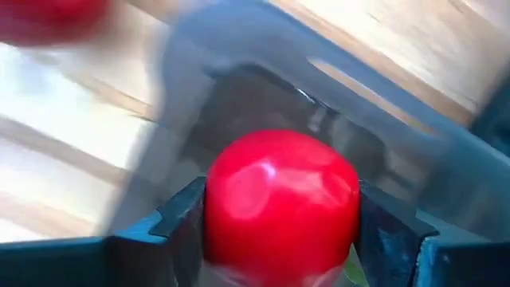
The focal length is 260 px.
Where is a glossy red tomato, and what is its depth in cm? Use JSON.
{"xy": [282, 194], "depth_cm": 7.8}
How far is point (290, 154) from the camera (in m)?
0.083
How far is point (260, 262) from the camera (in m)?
0.079
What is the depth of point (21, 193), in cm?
15.9
